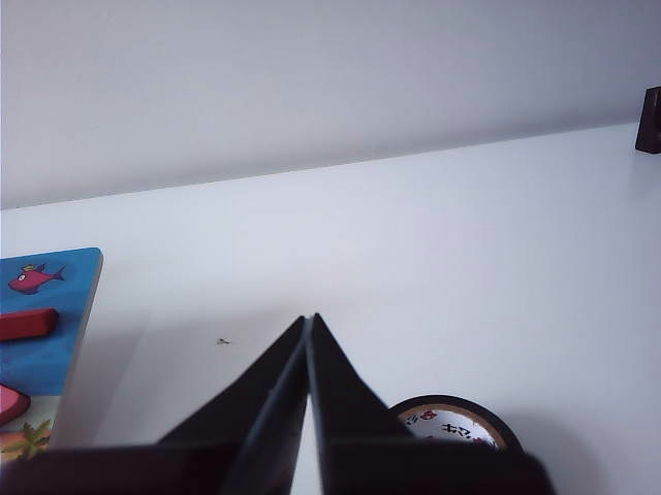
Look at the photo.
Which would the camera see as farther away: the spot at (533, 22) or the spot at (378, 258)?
spot at (533, 22)

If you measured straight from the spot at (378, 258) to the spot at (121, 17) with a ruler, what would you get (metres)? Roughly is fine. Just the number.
0.38

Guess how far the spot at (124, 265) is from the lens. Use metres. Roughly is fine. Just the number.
0.44

